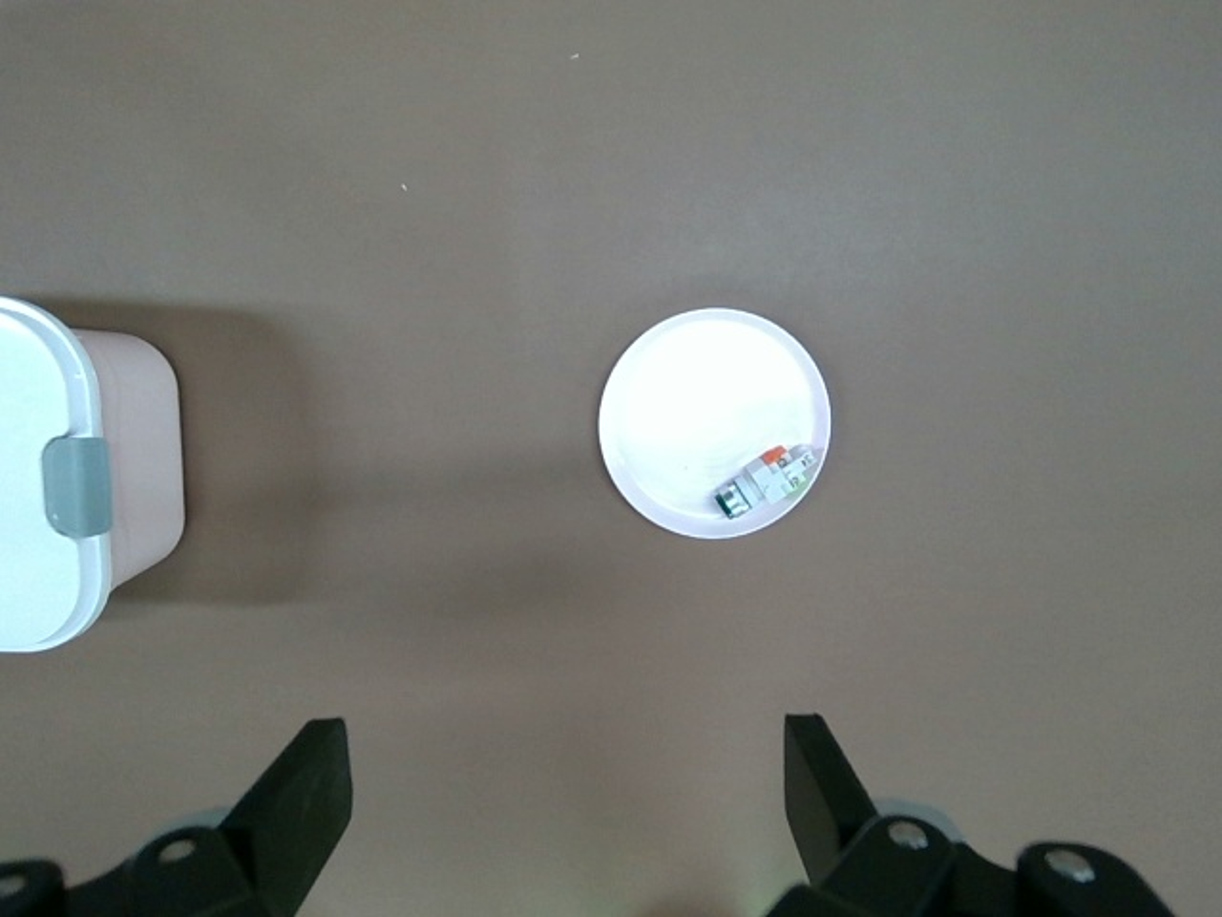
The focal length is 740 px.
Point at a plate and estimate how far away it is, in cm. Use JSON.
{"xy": [686, 411], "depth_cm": 60.2}
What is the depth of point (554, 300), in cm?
59.7
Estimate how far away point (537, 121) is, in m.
0.576
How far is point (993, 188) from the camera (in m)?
0.571
